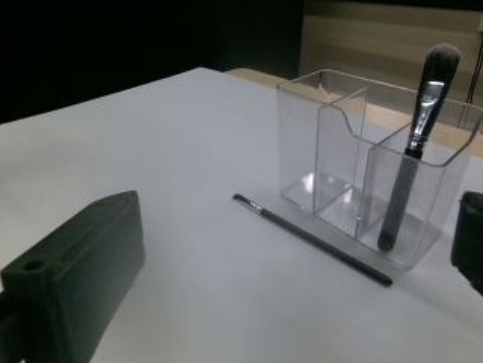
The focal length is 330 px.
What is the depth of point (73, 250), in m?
0.06
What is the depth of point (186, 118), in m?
0.44
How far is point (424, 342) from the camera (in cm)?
18.4
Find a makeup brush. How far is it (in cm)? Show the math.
Location: (443, 56)
Opposite edges: (380, 248), (447, 44)
Size in pixels = sqrt((447 - 380)^2 + (248 - 44)^2) = 215 px
True size: about 14.0 cm
Depth = focal length * true size / size in pixels = 330 * 14.0 / 215 = 21.5 cm
